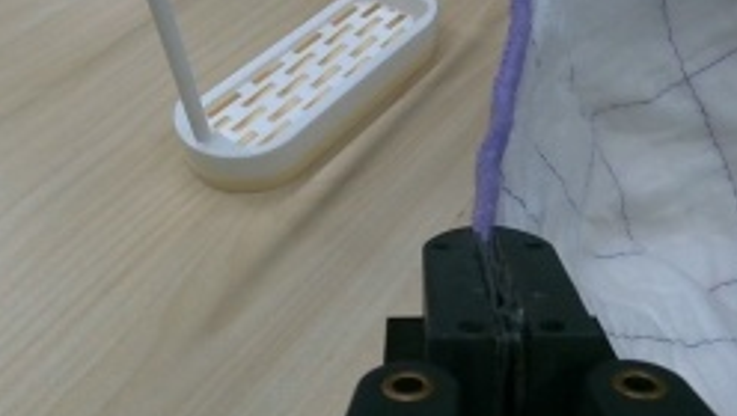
The surface at (239, 96) appears at a camera distance of 342 mm.
Weighing the surface at (123, 265) against the surface at (10, 40) for camera distance, the nearer is the surface at (123, 265).
Depth comparison of the surface at (304, 402) and the surface at (316, 265): the farther is the surface at (316, 265).
